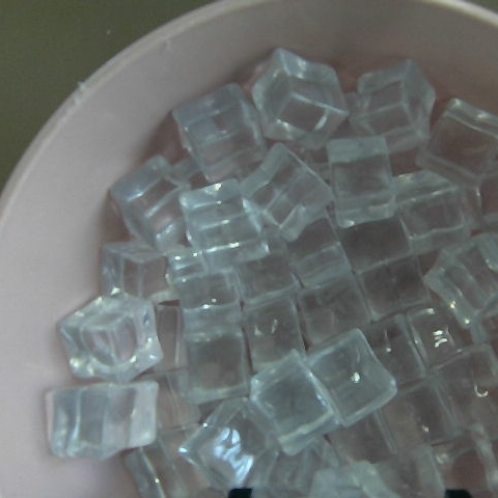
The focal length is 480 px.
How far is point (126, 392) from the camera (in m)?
0.15
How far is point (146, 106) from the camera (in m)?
0.14
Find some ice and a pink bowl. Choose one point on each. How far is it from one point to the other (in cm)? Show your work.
Ice: at (97, 420), depth ≈ 14.1 cm
Pink bowl: at (49, 225), depth ≈ 13.8 cm
Offset across the image ≈ 5.8 cm
Depth offset = 14.1 − 13.8 = 0.3 cm
Straight-line distance = √(offset across the image² + depth offset²) = √(5.8² + 0.3²) = 5.8 cm
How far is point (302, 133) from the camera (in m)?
0.16
